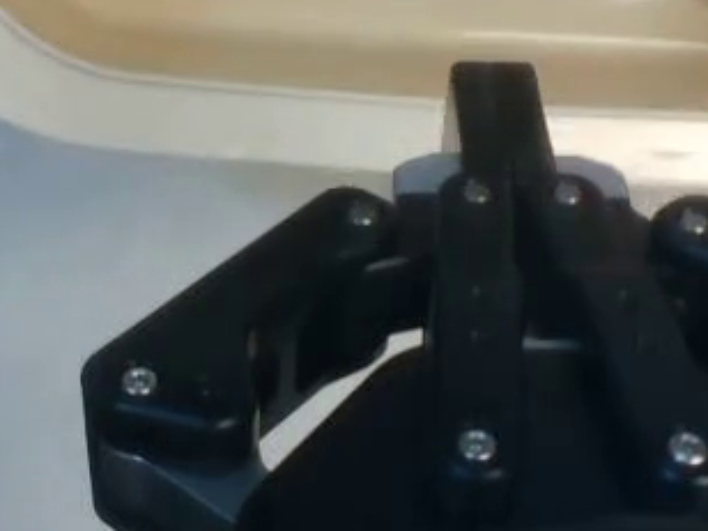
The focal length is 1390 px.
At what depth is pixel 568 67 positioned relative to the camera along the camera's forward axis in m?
0.49

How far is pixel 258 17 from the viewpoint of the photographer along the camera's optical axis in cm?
49.1

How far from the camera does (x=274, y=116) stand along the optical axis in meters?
0.36

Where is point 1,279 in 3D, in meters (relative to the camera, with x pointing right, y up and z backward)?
(-0.130, -0.005, -0.510)

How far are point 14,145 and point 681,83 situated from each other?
0.23m

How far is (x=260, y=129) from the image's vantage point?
1.181 feet

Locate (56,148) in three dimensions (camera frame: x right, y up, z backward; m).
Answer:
(-0.107, 0.042, -0.502)

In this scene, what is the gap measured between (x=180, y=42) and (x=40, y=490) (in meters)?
0.18

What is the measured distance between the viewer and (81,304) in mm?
514

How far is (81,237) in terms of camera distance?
0.51 meters

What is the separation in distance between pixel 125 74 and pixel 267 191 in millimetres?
159

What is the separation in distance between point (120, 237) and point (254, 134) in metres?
0.16

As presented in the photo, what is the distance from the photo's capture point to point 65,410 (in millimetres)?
522

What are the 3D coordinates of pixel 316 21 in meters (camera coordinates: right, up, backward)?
(-0.013, 0.085, -0.493)

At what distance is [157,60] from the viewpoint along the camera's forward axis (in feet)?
1.48

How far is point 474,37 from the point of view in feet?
1.63
